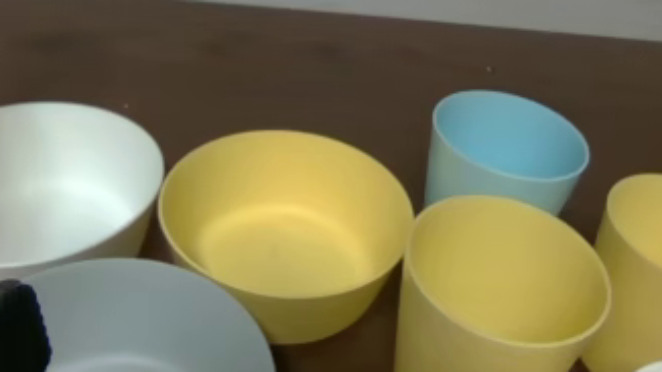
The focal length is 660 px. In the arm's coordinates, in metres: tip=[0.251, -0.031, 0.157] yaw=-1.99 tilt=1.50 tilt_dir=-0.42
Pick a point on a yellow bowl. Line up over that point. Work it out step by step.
Yellow bowl: at (285, 210)
Where the gripper would land: below the image
Gap right in the image: about -0.023 m
Gap up in the image: about 0.226 m
Image right, in the arm's axes = (cos(yaw), sin(yaw)) = (cos(-1.99), sin(-1.99)) = (-0.407, -0.913)
Image up, in the arm's axes = (-sin(yaw), cos(yaw)) = (0.913, -0.407)
Move = gap right * image right + gap up * image up = -0.023 * (-0.407, -0.913) + 0.226 * (0.913, -0.407) = (0.216, -0.071) m
Goal = tip + move = (0.251, -0.031) + (0.216, -0.071) = (0.467, -0.102) m
Distance to move = sqrt(0.216^2 + (-0.071)^2) = 0.227 m
Lined up already (within 0.02 m)? 0.227 >= 0.02, so no
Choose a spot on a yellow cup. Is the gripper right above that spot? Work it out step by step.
Yellow cup: at (506, 291)
Where the gripper would land: below the image
Gap right in the image: about 0.078 m
Gap up in the image: about 0.143 m
Image right, in the arm's axes = (cos(yaw), sin(yaw)) = (cos(-1.99), sin(-1.99)) = (-0.407, -0.913)
Image up, in the arm's axes = (-sin(yaw), cos(yaw)) = (0.913, -0.407)
Move = gap right * image right + gap up * image up = 0.078 * (-0.407, -0.913) + 0.143 * (0.913, -0.407) = (0.099, -0.129) m
Goal = tip + move = (0.251, -0.031) + (0.099, -0.129) = (0.350, -0.160) m
Distance to move = sqrt(0.099^2 + (-0.129)^2) = 0.163 m
Lined up (within 0.02 m)? 0.163 >= 0.02, so no
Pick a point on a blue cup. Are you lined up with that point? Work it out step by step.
Blue cup: at (510, 149)
Where the gripper would land: below the image
Gap right in the image: about 0.095 m
Gap up in the image: about 0.233 m
Image right, in the arm's axes = (cos(yaw), sin(yaw)) = (cos(-1.99), sin(-1.99)) = (-0.407, -0.913)
Image up, in the arm's axes = (-sin(yaw), cos(yaw)) = (0.913, -0.407)
Move = gap right * image right + gap up * image up = 0.095 * (-0.407, -0.913) + 0.233 * (0.913, -0.407) = (0.174, -0.182) m
Goal = tip + move = (0.251, -0.031) + (0.174, -0.182) = (0.425, -0.213) m
Distance to move = sqrt(0.174^2 + (-0.182)^2) = 0.252 m
Lined up (within 0.02 m)? 0.252 >= 0.02, so no
